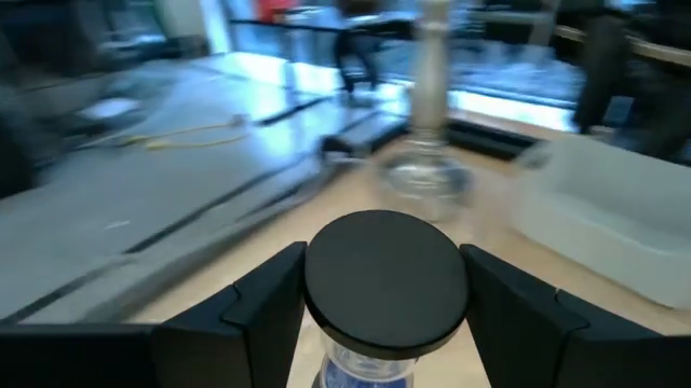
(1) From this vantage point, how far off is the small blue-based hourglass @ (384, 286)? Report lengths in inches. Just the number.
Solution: 3.6
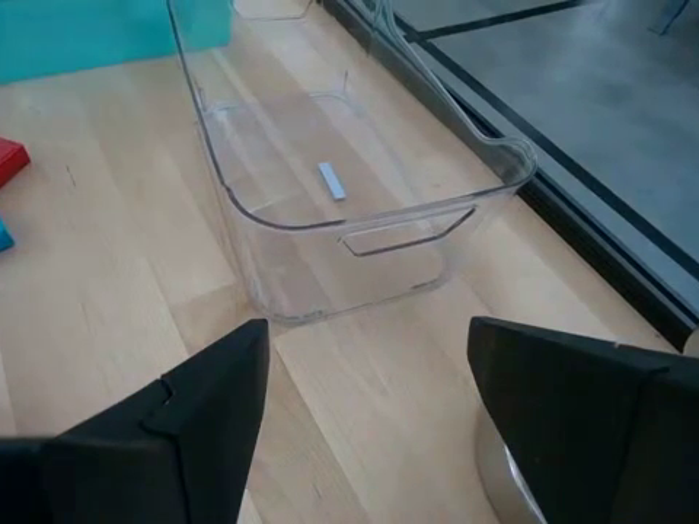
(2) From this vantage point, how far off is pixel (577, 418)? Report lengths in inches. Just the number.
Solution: 2.7
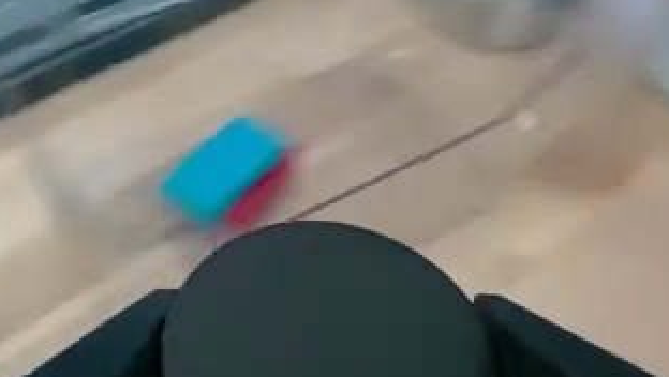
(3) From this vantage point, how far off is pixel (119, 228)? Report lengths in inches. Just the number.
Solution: 14.4
